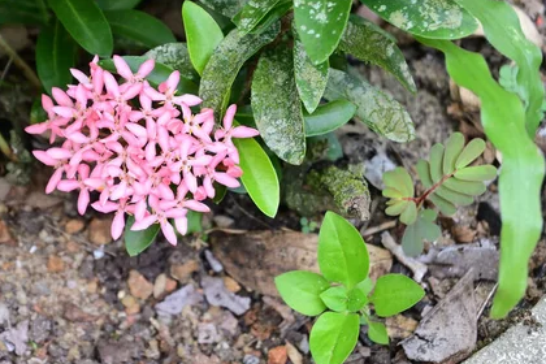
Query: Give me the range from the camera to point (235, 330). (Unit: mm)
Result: 549 mm
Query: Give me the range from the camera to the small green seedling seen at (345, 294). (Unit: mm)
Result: 488 mm
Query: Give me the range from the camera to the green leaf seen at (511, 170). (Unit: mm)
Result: 440 mm
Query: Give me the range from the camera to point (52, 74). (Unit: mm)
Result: 539 mm
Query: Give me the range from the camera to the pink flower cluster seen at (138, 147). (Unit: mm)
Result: 443 mm
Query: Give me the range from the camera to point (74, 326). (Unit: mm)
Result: 547 mm
